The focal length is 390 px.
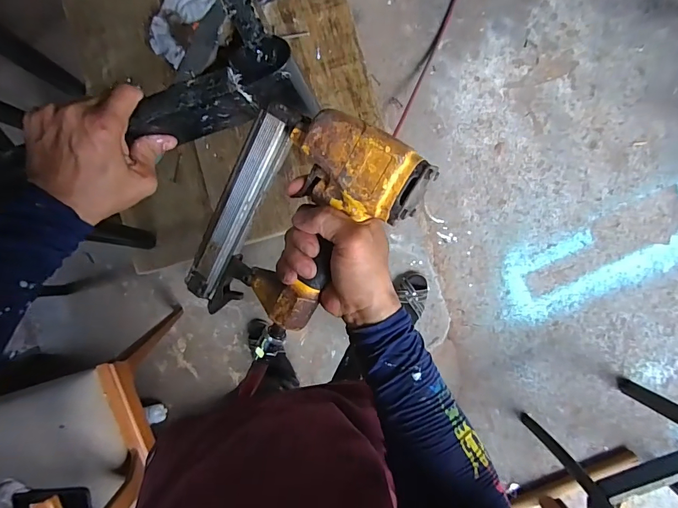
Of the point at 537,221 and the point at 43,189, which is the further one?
the point at 537,221

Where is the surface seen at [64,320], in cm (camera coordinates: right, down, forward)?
(-93.3, 22.5, 134.0)

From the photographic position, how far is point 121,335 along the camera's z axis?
1327 millimetres

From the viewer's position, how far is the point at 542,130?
1.301m

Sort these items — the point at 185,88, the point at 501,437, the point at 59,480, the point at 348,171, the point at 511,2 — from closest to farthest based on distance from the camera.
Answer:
the point at 348,171
the point at 185,88
the point at 59,480
the point at 511,2
the point at 501,437

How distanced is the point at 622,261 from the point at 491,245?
437 mm

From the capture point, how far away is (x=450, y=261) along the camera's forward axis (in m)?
1.352

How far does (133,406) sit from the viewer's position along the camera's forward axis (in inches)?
37.07

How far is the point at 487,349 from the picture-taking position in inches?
54.16

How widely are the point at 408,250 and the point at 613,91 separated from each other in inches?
34.05

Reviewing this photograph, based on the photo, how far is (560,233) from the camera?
1.332 m

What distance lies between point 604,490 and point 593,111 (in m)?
1.116

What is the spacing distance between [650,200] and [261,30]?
145.4cm

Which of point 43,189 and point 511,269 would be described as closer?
point 43,189

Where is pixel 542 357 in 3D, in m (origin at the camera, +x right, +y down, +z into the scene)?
(0.706, 0.359, 1.372)

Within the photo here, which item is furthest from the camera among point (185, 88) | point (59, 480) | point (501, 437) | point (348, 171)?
point (501, 437)

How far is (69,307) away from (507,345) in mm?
1502

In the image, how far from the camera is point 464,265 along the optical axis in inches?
53.17

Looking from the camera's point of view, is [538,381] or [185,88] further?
[538,381]

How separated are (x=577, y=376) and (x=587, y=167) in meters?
0.714

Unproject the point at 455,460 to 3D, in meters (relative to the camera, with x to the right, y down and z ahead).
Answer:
(0.099, 0.175, 0.335)

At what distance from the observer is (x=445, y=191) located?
1328 millimetres

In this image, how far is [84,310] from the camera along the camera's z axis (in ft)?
4.404
